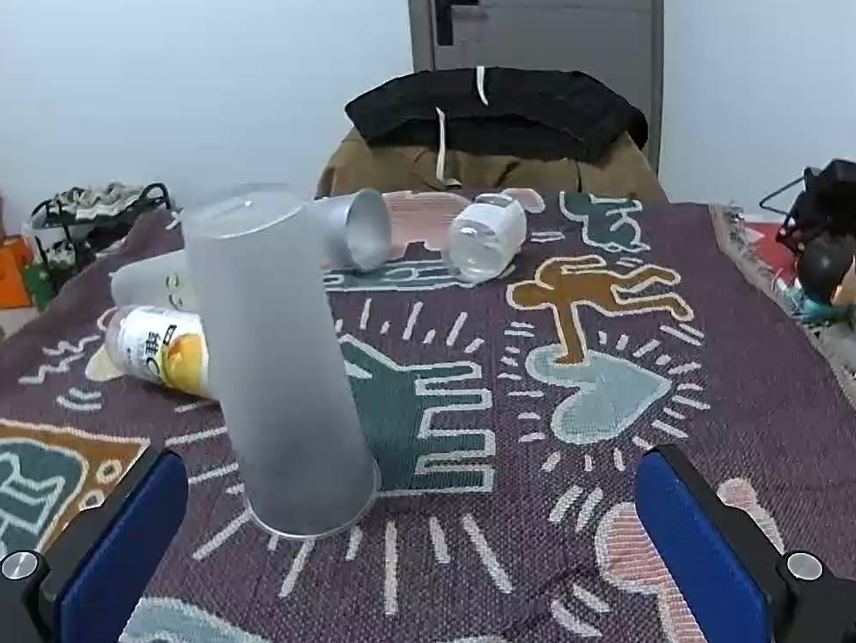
The distance between the lens and the frosted cup at (310, 478) is 27.1 cm.
The bottle at (485, 234) measures 6.7 cm across.
To grasp the frosted cup at (310, 478), the gripper must open about 6.6 cm.
